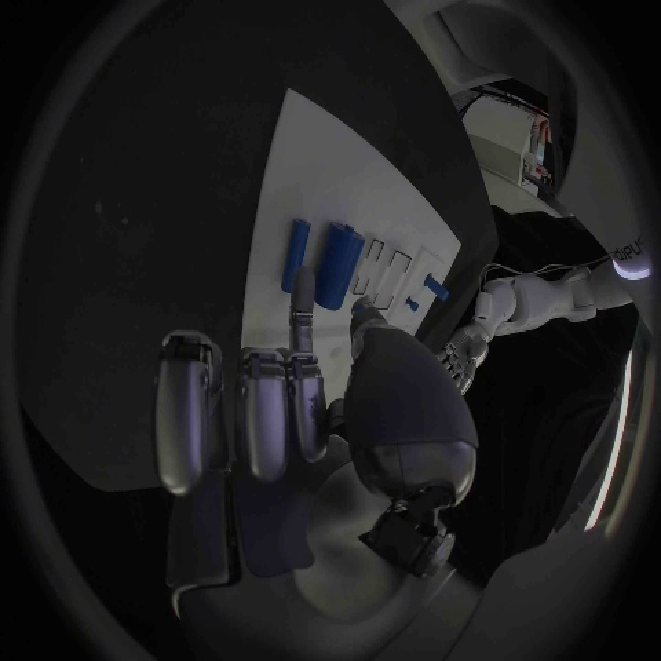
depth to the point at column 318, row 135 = 11.0 cm
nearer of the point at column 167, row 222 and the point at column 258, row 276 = the point at column 167, row 222
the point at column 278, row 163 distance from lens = 10.8 cm
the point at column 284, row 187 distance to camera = 12.0 cm
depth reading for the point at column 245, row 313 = 16.0 cm
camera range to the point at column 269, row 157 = 10.4 cm
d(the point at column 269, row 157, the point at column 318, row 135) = 4.0 cm
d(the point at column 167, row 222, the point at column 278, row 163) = 8.6 cm
